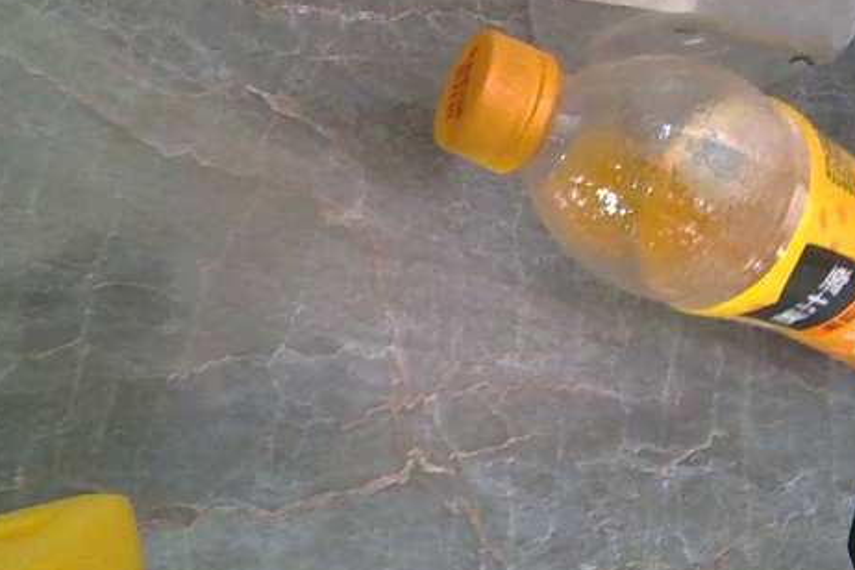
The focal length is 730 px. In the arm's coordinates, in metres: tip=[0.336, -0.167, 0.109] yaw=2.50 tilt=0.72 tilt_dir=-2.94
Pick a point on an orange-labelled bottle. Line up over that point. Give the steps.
Orange-labelled bottle: at (770, 215)
Going straight down, the gripper lands at: (295, 410)
Offset right in the picture ≈ 0.096 m
Offset up in the picture ≈ 0.045 m
Picture right, in the arm's axes = (cos(yaw), sin(yaw)) = (cos(2.50), sin(2.50)) = (-0.801, 0.598)
Picture up, in the arm's axes = (-sin(yaw), cos(yaw)) = (-0.598, -0.801)
Move = offset right · picture right + offset up · picture up = 0.096 · (-0.801, 0.598) + 0.045 · (-0.598, -0.801) = (-0.104, 0.021) m
New position = tip + move = (0.336, -0.167) + (-0.104, 0.021) = (0.232, -0.146) m
Length of the move = √((-0.104)² + 0.021²) = 0.106 m
Lined up already (within 0.02 m)? 0.106 ≥ 0.02, so no
